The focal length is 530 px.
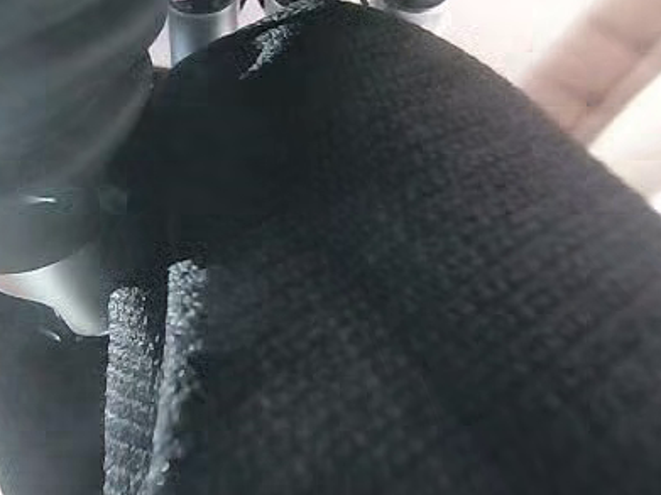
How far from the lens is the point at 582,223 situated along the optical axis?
2.21 inches

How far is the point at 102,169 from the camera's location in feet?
0.20

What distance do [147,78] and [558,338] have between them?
55 millimetres

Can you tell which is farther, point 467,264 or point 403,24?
point 403,24

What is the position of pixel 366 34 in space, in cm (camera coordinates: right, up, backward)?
(0.5, 3.0, -7.4)

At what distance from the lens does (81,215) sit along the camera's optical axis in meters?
0.06

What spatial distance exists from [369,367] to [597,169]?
38 millimetres

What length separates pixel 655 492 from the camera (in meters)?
0.04

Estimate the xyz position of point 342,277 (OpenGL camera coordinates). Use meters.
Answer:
(0.001, -0.003, -0.048)

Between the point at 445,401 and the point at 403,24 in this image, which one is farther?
the point at 403,24

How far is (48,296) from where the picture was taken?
0.233ft

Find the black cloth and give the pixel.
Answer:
(398,325)

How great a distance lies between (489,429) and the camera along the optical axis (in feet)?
0.13

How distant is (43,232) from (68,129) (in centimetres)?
1.5

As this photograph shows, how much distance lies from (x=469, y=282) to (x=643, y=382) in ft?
0.05

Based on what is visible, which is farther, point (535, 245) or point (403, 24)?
point (403, 24)

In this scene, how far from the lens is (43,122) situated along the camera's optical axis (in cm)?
4.9

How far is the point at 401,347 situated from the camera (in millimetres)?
43
